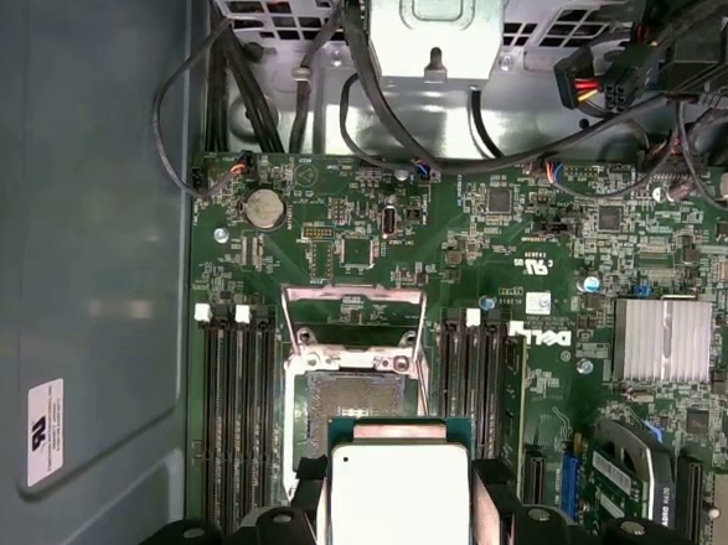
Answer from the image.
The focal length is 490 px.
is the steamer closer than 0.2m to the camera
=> Steamer not visible.
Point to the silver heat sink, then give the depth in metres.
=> x=665, y=340, 0.24m
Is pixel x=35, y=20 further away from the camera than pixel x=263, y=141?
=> No.
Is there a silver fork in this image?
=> No.
